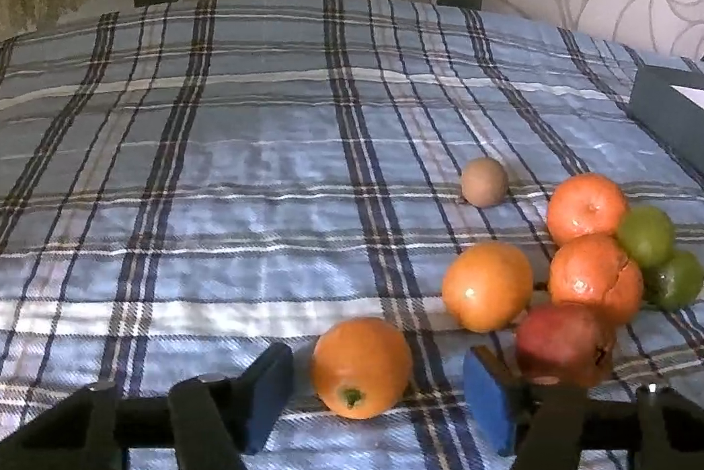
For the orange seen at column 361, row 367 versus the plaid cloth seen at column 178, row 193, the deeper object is the plaid cloth.
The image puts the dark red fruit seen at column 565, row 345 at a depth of 15.1 cm.
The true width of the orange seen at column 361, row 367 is 3.1 cm.
